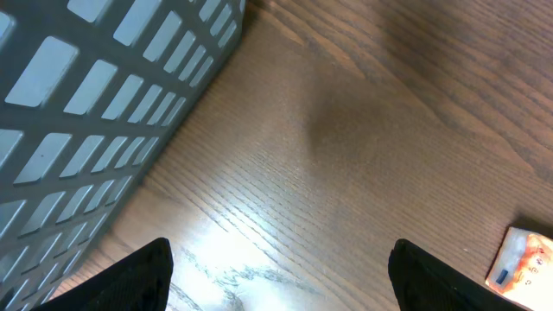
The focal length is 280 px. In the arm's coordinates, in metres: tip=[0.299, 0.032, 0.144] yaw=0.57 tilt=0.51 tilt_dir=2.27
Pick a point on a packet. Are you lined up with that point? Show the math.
Packet: at (519, 279)
Going straight down, the gripper lands at: (288, 201)
Gap right in the picture ≈ 0.182 m
Gap up in the picture ≈ -0.055 m
Picture right, in the arm's axes = (cos(yaw), sin(yaw)) = (cos(0.57), sin(0.57)) = (0.842, 0.540)
Picture up, in the arm's axes = (-sin(yaw), cos(yaw)) = (-0.540, 0.842)
Move = gap right × picture right + gap up × picture up = 0.182 × (0.842, 0.540) + (-0.055) × (-0.540, 0.842) = (0.183, 0.052) m
Goal = tip + move = (0.299, 0.032) + (0.183, 0.052) = (0.482, 0.084) m
Length of the move = √(0.183² + 0.052²) = 0.190 m
Lined up (within 0.02 m)? 0.190 ≥ 0.02, so no
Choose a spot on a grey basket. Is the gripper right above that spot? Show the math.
Grey basket: at (112, 61)
Going straight down, the gripper lands at: (288, 201)
Gap right in the picture ≈ -0.072 m
Gap up in the picture ≈ 0.073 m
Picture right, in the arm's axes = (cos(yaw), sin(yaw)) = (cos(0.57), sin(0.57)) = (0.842, 0.540)
Picture up, in the arm's axes = (-sin(yaw), cos(yaw)) = (-0.540, 0.842)
Move = gap right × picture right + gap up × picture up = -0.072 × (0.842, 0.540) + 0.073 × (-0.540, 0.842) = (-0.100, 0.023) m
Goal = tip + move = (0.299, 0.032) + (-0.100, 0.023) = (0.199, 0.055) m
Length of the move = √((-0.100)² + 0.023²) = 0.103 m
Lined up (within 0.02 m)? 0.103 ≥ 0.02, so no
